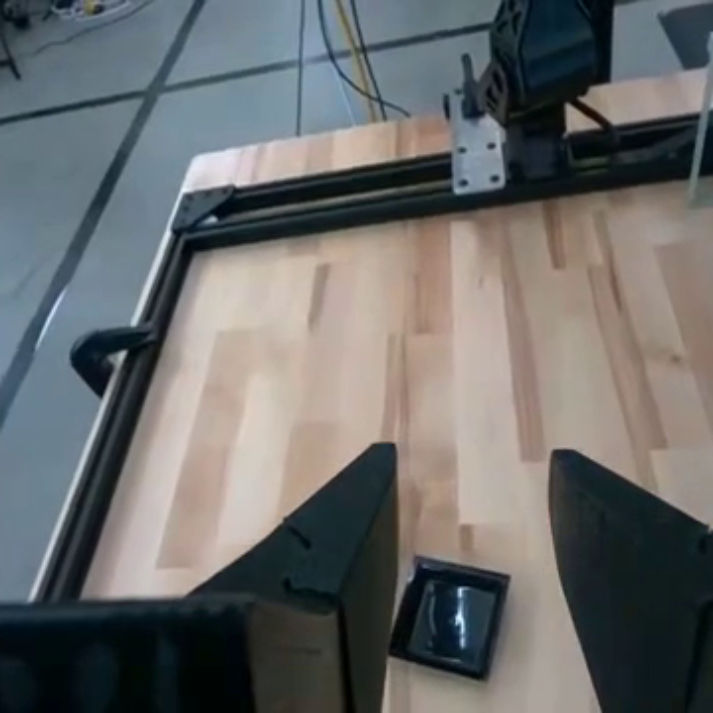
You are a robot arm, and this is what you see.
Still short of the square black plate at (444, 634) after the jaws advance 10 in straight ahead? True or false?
False.
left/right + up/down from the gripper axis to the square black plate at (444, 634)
0.1 in to the right, 8.9 in down.
